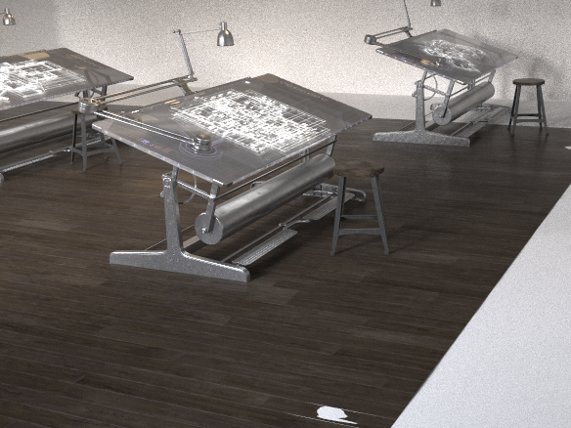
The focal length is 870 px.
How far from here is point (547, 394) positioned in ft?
11.7

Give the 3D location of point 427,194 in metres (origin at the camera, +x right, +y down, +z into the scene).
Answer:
(1.08, -0.15, 6.53)

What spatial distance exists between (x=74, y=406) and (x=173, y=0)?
9317mm

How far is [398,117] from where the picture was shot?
958 centimetres

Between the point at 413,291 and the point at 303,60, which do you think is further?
the point at 303,60

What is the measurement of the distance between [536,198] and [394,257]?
1.61 metres

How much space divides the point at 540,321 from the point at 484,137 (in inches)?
173

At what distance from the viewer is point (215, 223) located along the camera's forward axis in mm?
5113

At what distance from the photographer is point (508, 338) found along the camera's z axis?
161 inches

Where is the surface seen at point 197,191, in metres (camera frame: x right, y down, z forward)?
(-0.50, -0.13, 5.04)

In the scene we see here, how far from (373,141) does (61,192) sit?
301 cm

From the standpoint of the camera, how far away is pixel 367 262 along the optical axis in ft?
17.1

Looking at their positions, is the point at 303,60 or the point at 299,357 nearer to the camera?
the point at 299,357

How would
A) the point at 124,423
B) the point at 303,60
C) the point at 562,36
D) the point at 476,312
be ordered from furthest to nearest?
the point at 303,60
the point at 562,36
the point at 476,312
the point at 124,423

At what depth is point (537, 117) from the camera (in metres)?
9.20

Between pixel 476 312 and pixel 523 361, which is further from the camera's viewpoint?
pixel 476 312

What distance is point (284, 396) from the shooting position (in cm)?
371

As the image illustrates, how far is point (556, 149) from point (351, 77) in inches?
160

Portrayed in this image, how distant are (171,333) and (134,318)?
0.32 m

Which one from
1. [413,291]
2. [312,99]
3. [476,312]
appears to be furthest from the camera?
[312,99]

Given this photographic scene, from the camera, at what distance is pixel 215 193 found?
501cm

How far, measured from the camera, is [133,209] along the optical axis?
259 inches

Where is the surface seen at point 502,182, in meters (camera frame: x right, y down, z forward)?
(1.72, -0.25, 6.77)
